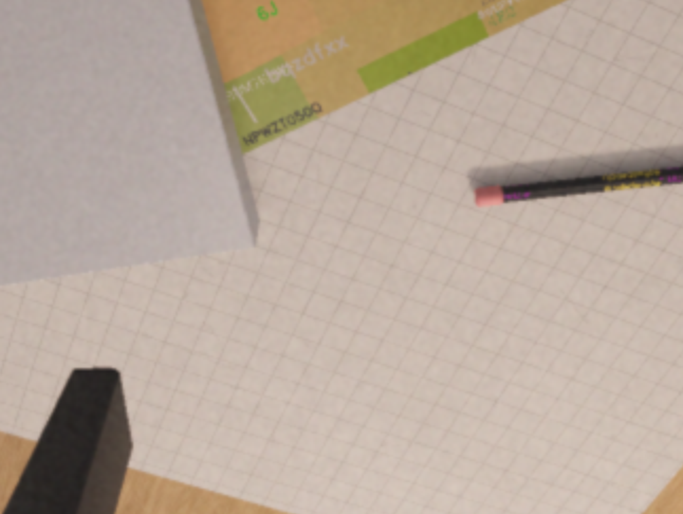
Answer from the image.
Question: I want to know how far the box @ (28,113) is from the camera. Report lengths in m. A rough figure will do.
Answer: 0.38

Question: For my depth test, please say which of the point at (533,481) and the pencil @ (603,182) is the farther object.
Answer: point at (533,481)

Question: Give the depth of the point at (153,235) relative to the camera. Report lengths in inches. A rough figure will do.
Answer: 16

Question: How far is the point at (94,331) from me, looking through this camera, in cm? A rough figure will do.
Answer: 48

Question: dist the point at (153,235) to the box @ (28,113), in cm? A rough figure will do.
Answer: 8

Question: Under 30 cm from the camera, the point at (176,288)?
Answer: no

